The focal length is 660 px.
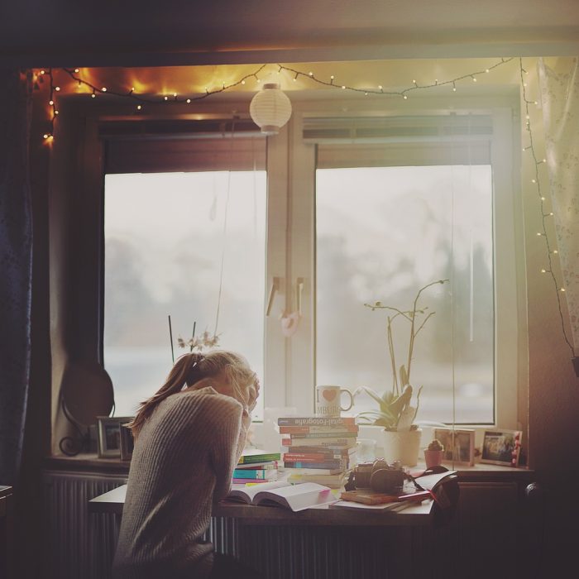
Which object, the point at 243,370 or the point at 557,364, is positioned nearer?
the point at 243,370

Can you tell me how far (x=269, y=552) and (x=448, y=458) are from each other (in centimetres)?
81

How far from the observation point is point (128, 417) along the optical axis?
2.78m

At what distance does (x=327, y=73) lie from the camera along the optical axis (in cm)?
286

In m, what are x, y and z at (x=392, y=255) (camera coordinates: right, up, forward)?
(0.45, 0.15, 2.89)

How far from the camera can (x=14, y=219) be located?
106 inches

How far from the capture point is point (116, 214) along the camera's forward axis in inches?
120

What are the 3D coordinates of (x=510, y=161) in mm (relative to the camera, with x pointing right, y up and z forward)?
(960, 554, 2859)

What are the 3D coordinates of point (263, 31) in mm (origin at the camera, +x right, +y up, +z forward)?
(-96, 952, 2438)

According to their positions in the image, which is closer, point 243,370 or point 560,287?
point 243,370

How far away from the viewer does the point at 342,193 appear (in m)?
2.96

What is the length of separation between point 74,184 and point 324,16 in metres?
1.42

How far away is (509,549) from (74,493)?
1783mm

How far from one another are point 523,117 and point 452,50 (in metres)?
0.47

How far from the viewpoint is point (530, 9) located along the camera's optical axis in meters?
2.25

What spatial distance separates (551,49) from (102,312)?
7.08ft

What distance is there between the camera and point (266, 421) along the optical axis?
8.98 ft

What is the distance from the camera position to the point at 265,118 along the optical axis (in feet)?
8.64

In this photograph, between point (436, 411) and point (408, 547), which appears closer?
point (408, 547)

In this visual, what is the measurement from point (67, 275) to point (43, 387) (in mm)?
512

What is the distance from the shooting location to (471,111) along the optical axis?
2891mm
